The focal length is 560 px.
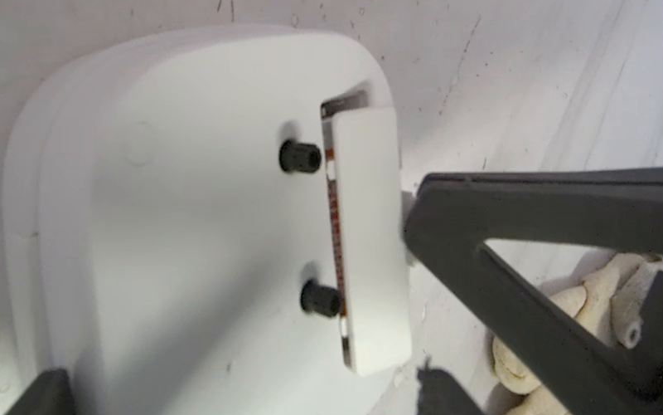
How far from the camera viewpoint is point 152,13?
128 millimetres

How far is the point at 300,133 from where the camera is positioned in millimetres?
120

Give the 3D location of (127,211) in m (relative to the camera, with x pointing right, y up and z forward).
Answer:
(-0.034, 0.000, 0.091)

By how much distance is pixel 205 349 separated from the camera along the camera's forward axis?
0.11 m

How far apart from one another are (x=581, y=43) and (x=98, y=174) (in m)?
0.34

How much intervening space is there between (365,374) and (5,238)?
0.09 meters

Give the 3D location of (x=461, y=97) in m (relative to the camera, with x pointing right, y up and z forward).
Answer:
(0.055, 0.046, 0.251)

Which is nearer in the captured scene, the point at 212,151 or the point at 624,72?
the point at 212,151

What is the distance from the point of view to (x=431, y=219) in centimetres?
13.8

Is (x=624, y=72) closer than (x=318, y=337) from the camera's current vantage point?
No

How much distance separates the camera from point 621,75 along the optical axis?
16.46 inches

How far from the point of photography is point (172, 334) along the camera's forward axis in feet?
0.33

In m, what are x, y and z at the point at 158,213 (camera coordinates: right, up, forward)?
(-0.030, -0.001, 0.095)

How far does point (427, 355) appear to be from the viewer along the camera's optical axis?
24.7 centimetres

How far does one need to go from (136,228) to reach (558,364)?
0.309ft

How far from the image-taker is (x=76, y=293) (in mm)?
90

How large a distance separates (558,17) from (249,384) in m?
0.29

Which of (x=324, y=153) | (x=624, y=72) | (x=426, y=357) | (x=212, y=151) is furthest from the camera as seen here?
(x=624, y=72)

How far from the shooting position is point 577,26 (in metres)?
0.35

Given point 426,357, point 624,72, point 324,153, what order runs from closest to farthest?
1. point 324,153
2. point 426,357
3. point 624,72

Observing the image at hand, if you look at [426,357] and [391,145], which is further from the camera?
[426,357]

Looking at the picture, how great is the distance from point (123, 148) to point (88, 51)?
0.04 meters

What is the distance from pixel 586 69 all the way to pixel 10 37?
346 millimetres
